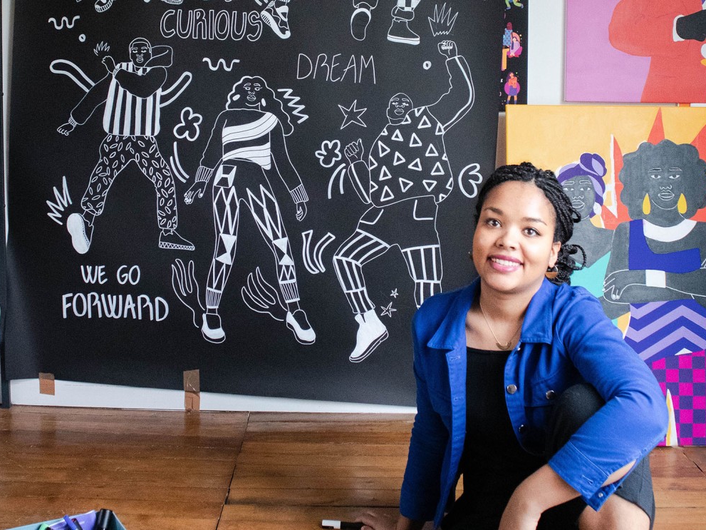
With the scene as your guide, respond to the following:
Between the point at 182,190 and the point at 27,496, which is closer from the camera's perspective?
the point at 27,496

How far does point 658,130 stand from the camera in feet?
8.83

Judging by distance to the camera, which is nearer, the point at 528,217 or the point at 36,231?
the point at 528,217

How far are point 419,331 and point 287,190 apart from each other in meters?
1.09

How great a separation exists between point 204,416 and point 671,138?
6.47 feet

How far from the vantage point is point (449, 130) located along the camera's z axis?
277cm

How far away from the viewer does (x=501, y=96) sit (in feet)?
9.14

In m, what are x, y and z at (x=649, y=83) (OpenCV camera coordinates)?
(1.04, -0.63, 2.72)

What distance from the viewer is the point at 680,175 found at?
2.68 metres

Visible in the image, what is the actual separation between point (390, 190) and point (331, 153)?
0.25 m

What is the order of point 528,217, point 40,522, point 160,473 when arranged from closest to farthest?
point 528,217 → point 40,522 → point 160,473

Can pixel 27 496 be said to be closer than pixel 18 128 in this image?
Yes

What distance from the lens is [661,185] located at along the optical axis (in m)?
2.69

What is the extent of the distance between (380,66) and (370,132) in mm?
231

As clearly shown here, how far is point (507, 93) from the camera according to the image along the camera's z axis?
2.79 metres

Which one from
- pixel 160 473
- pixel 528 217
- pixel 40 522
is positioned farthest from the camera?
pixel 160 473

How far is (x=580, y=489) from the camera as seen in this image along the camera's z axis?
151cm

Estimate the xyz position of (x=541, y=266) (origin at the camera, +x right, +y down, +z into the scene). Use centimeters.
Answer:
(43, 0, 176)

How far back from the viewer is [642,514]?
1.60 metres

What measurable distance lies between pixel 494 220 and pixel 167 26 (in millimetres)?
1587

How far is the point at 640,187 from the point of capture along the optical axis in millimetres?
2692

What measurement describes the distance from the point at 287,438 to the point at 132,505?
648 millimetres

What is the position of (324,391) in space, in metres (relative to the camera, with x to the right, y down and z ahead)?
(-0.11, 0.48, 2.93)
